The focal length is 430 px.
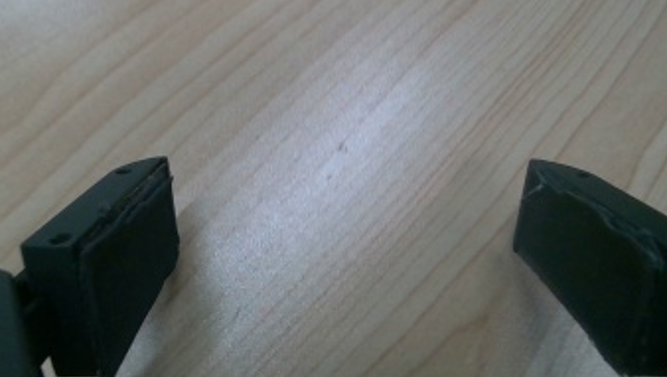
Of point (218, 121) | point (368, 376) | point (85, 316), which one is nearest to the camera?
point (85, 316)

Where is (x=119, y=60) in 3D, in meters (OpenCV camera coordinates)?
(-0.063, -0.038, 0.123)

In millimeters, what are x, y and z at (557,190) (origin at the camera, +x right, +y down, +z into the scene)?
(42, 0, 81)

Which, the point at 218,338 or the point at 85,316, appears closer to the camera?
the point at 85,316

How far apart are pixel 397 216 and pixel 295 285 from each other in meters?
0.031

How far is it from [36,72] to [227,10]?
58mm

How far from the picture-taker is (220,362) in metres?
0.095

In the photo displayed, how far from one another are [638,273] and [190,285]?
88 millimetres

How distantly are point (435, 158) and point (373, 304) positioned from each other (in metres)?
0.043

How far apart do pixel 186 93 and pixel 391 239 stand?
0.230 feet

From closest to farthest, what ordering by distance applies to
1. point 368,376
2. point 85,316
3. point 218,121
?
1. point 85,316
2. point 368,376
3. point 218,121

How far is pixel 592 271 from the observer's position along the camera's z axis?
74mm

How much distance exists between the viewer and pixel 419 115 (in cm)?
12.3

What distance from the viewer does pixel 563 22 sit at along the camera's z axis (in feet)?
0.457

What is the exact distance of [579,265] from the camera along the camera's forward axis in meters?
0.078

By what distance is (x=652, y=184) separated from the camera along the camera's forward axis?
0.389 feet

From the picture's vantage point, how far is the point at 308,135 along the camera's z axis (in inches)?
4.64

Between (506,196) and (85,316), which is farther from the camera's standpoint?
(506,196)

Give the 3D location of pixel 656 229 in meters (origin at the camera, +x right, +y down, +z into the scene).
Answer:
(0.049, 0.006, 0.066)

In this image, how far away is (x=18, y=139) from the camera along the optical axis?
111mm

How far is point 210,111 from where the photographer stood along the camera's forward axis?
0.389 ft

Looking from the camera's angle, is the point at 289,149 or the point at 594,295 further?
the point at 289,149

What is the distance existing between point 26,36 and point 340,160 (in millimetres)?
102
